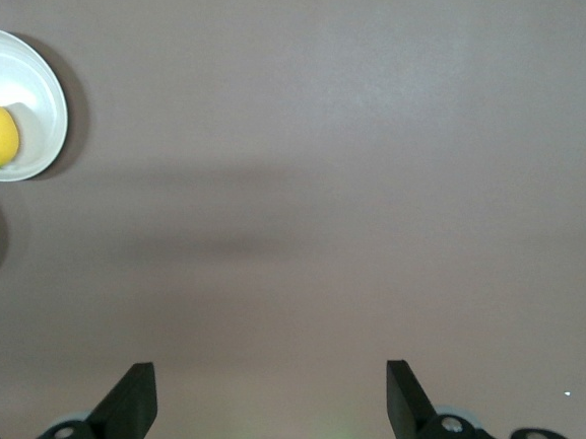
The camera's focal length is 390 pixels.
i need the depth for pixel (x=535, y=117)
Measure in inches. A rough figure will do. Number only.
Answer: 21
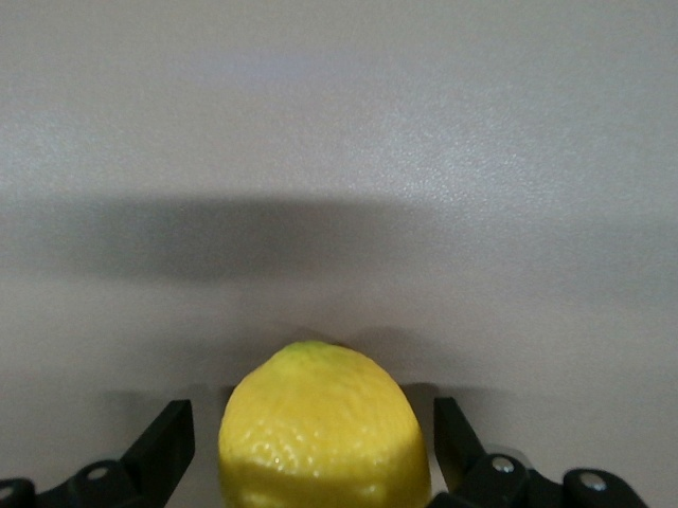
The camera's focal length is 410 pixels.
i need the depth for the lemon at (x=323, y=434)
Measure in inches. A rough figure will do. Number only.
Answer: 4
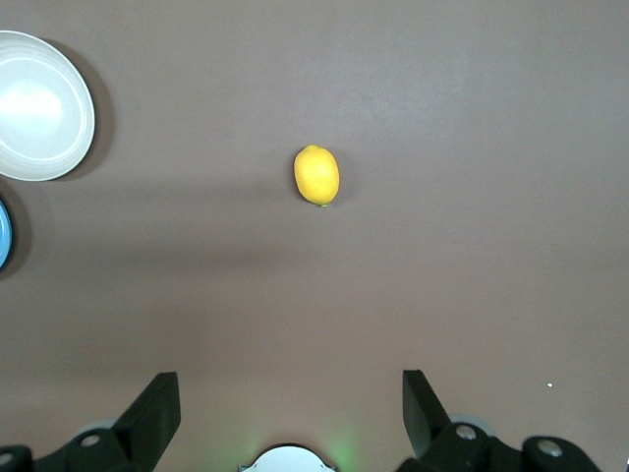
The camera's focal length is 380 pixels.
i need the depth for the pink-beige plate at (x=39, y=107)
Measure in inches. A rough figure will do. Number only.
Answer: 22
